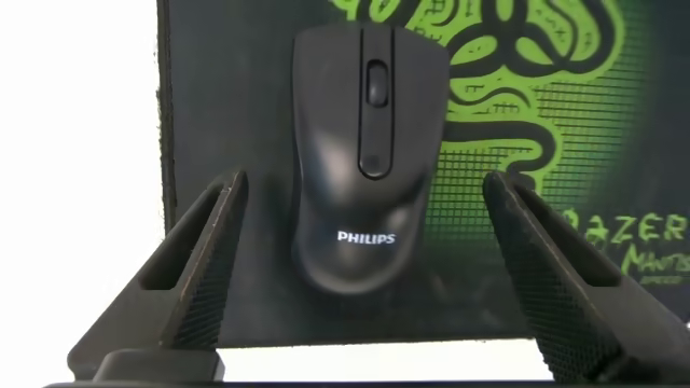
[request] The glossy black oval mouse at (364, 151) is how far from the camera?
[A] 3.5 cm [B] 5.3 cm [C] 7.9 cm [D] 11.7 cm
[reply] [D]
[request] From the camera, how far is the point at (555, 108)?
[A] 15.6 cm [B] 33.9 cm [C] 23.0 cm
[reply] [A]
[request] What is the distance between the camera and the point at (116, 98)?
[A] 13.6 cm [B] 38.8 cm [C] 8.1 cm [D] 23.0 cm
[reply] [A]
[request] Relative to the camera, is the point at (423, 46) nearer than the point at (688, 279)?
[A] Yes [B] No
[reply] [A]
